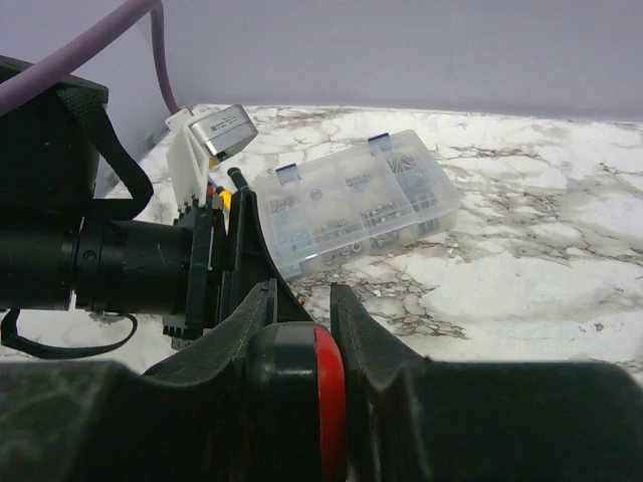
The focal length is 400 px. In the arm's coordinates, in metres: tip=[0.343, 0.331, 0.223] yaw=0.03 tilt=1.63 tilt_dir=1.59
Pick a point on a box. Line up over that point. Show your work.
Box: pixel (376, 196)
Where the gripper would land: (378, 452)
Gap right in the image ≈ 0.027 m
Gap up in the image ≈ 0.239 m
Image right, in the arm's axes = (cos(yaw), sin(yaw)) = (cos(0.03), sin(0.03)) = (1.000, 0.030)
Image up, in the arm's axes = (-sin(yaw), cos(yaw)) = (-0.030, 1.000)
Move = gap right × image right + gap up × image up = 0.027 × (1.000, 0.030) + 0.239 × (-0.030, 1.000) = (0.020, 0.240) m
New position = tip + move = (0.343, 0.331) + (0.020, 0.240) = (0.363, 0.571) m
Distance to move = √(0.020² + 0.240²) = 0.241 m
Lined up before the move (within 0.02 m)? 0.241 ≥ 0.02, so no
